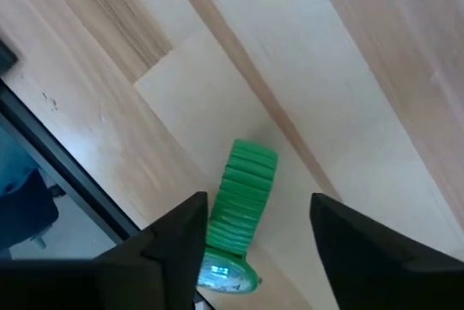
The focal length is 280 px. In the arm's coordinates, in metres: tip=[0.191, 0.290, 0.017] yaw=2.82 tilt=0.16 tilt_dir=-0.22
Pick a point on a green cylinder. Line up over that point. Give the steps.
Green cylinder: pixel (241, 207)
Spot straight below the gripper: (260, 203)
Gap right in the image ≈ -0.008 m
Gap up in the image ≈ -0.003 m
Image right, in the arm's axes = (cos(yaw), sin(yaw)) = (cos(2.82), sin(2.82)) = (-0.949, 0.316)
Image up, in the arm's axes = (-sin(yaw), cos(yaw)) = (-0.316, -0.949)
Move = gap right × image right + gap up × image up = -0.008 × (-0.949, 0.316) + (-0.003) × (-0.316, -0.949) = (0.009, 0.000) m
Target = tip + move = (0.191, 0.290) + (0.009, 0.000) = (0.200, 0.290) m
Length of the move = √(0.009² + 0.000²) = 0.009 m
Lined up before the move (within 0.02 m)? 0.009 < 0.02, so yes
